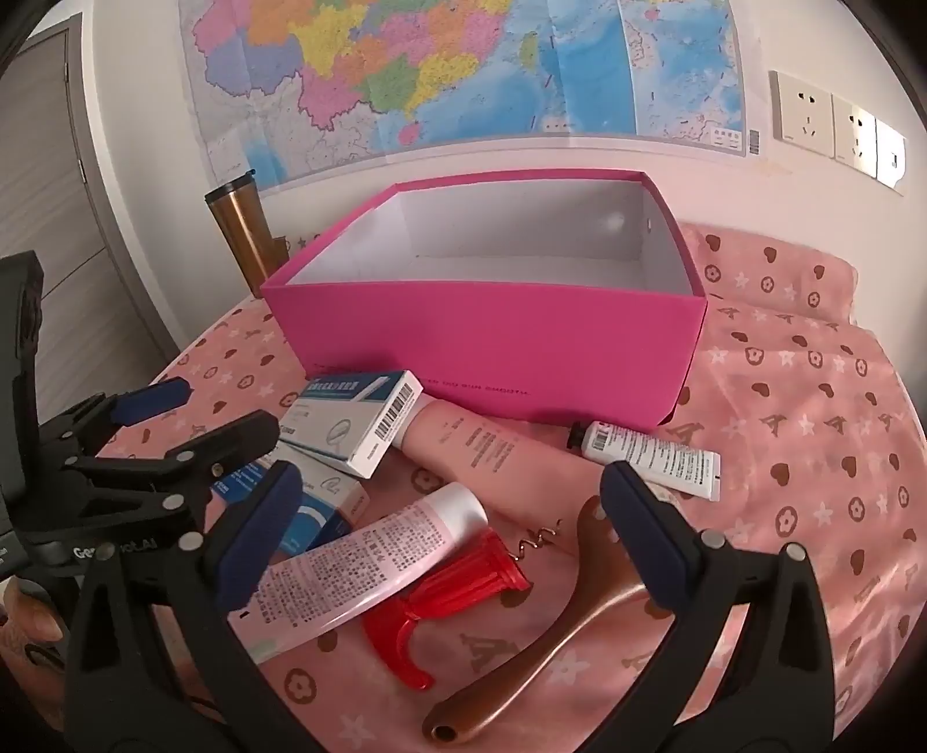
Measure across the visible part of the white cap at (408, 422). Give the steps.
Actual size ≈ 4.0 cm
Edges: (393, 446), (428, 395)
Size in the image = sqrt((428 - 393)^2 + (446 - 395)^2) = 62 px
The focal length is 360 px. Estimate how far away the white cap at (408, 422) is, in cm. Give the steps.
Distance = focal length * actual size / size in the image = 360 * 4.0 / 62 = 23.2 cm
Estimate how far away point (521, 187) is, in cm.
34.4
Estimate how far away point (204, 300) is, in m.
0.930
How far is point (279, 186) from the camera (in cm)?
52.0
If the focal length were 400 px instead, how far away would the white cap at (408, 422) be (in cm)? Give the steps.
Distance = focal length * actual size / size in the image = 400 * 4.0 / 62 = 25.8 cm
